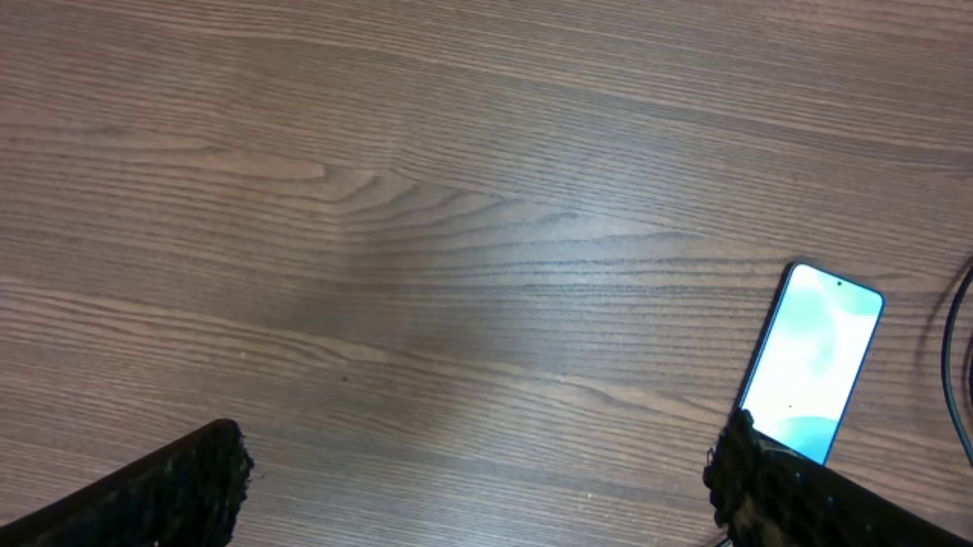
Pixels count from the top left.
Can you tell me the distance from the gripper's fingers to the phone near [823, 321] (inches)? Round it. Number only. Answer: 14
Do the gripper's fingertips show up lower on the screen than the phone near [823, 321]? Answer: yes
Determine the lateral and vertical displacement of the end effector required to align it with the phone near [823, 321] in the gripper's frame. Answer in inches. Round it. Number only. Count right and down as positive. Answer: 10, 5
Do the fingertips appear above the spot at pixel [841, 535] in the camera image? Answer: yes
